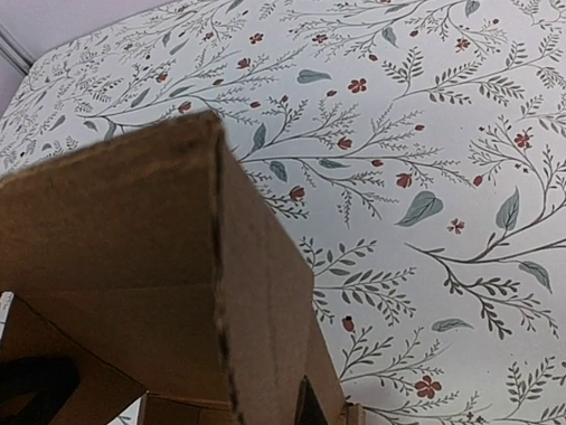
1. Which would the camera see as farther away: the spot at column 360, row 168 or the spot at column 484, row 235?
the spot at column 360, row 168
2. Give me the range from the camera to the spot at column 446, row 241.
22.8 cm
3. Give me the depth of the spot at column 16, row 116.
51.4 cm
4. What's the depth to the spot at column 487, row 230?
22.1 cm
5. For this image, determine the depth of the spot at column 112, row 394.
15.3 cm
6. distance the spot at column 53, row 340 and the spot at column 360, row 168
22.2 cm
